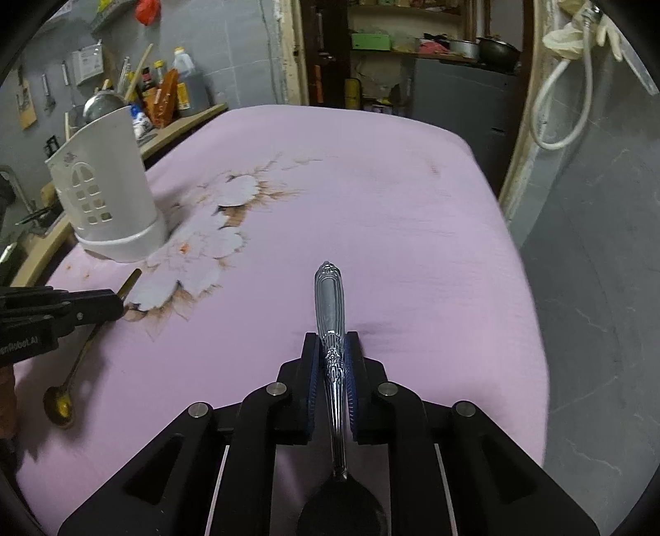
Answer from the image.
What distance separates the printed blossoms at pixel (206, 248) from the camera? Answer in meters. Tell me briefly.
The printed blossoms at pixel (206, 248) sits about 0.181 meters away.
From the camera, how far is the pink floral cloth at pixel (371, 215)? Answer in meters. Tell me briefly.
Close to 0.188 meters.
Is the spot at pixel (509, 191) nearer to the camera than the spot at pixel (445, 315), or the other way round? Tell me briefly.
The spot at pixel (445, 315) is the nearer one.
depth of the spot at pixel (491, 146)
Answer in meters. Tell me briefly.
Roughly 0.840 meters from the viewpoint.
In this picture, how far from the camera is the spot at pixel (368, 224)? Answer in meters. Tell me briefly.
I'd estimate 0.181 meters.
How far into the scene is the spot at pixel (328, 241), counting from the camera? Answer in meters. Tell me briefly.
I'd estimate 0.174 meters.
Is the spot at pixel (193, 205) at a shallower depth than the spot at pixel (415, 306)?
no
